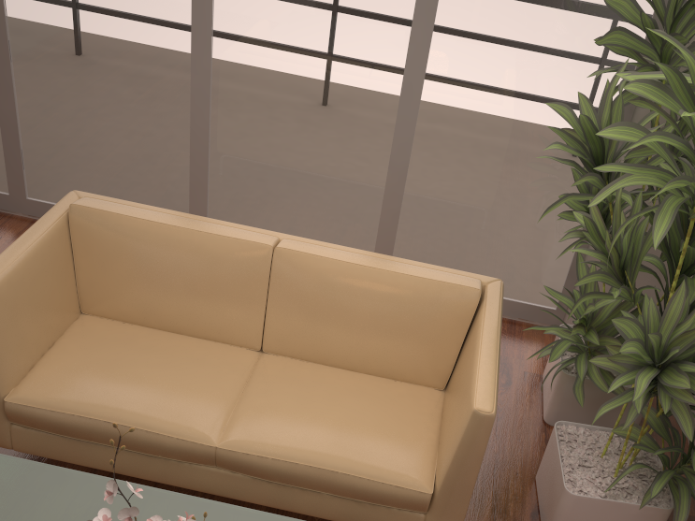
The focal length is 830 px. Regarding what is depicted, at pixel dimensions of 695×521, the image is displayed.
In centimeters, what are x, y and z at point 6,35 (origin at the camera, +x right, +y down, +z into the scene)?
(-166, -108, 427)

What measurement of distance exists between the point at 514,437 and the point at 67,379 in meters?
1.92

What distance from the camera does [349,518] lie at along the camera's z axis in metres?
2.85

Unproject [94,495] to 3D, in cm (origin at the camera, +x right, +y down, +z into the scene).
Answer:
(-73, 67, 234)

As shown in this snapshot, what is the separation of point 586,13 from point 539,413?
179 centimetres

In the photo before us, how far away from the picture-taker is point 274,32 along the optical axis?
4.01 m

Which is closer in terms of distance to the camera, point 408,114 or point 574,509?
point 574,509

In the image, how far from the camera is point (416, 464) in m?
2.82

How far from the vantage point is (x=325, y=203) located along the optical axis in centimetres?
438

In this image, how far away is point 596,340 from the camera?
3.23 meters

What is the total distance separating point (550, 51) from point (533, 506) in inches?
79.2

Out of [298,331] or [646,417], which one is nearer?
[646,417]

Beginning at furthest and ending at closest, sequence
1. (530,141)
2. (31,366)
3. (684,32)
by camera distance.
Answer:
1. (530,141)
2. (684,32)
3. (31,366)

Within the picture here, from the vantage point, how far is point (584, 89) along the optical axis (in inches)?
152

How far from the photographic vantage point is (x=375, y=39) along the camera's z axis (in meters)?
3.93

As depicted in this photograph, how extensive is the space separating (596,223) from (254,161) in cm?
214

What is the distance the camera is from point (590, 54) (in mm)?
3782

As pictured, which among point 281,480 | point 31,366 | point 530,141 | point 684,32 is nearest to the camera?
point 281,480

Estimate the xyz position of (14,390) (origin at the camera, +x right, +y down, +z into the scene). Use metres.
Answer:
(-1.17, 0.46, 2.92)

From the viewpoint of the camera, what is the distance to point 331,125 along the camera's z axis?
13.7 feet

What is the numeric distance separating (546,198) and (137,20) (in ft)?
7.02

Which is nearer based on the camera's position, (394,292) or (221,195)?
(394,292)

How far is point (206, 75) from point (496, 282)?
1851 millimetres
